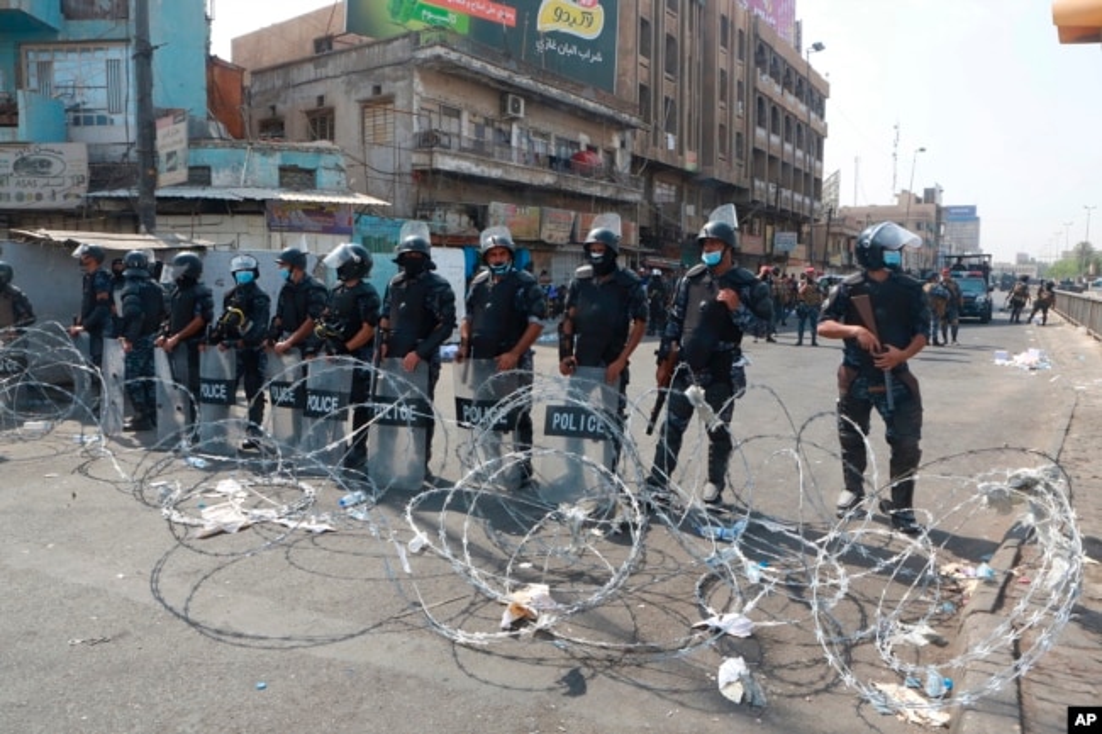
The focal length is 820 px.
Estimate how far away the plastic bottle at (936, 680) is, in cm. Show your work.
Edges: (936, 667), (936, 698)
True size ~ 12.2 cm
Apparent size = 698 - 667 = 31 px
Depth = focal length * true size / apparent size = 820 * 12.2 / 31 = 322.7 cm
